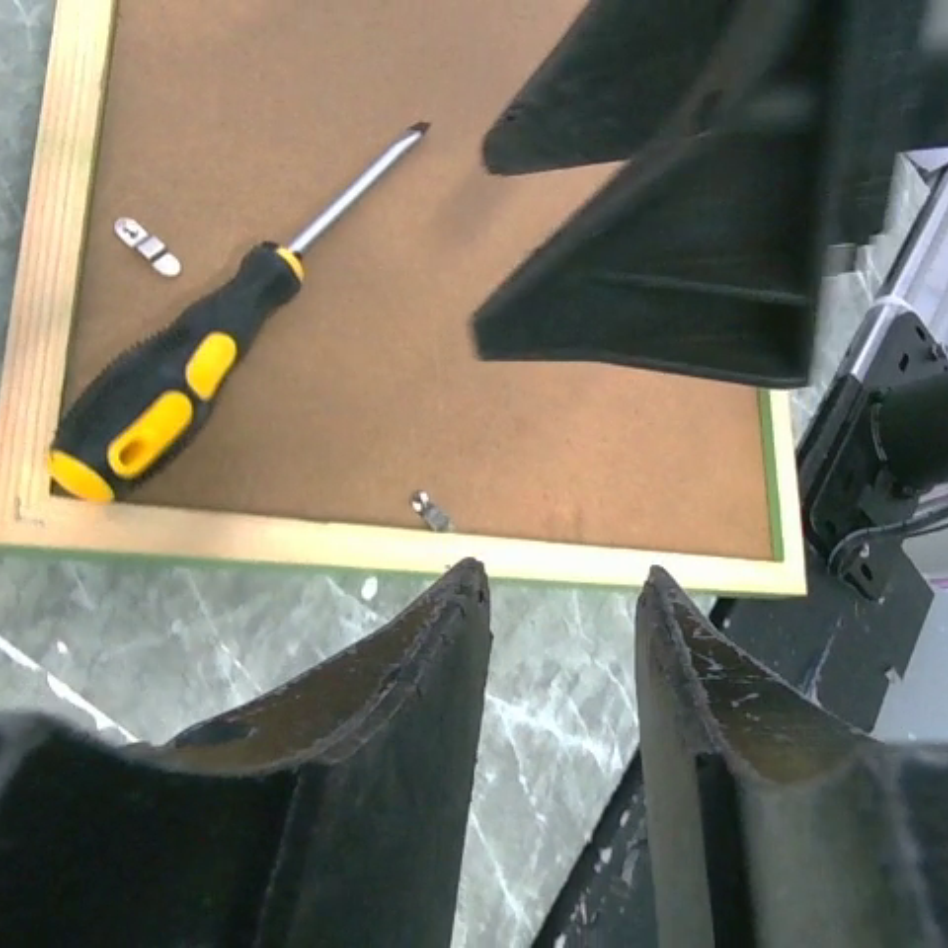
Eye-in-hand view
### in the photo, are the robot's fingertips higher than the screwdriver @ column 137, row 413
no

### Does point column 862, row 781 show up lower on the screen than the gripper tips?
yes

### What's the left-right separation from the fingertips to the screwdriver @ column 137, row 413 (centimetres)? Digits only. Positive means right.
-12.4

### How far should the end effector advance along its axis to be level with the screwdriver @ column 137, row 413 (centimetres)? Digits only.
8.2

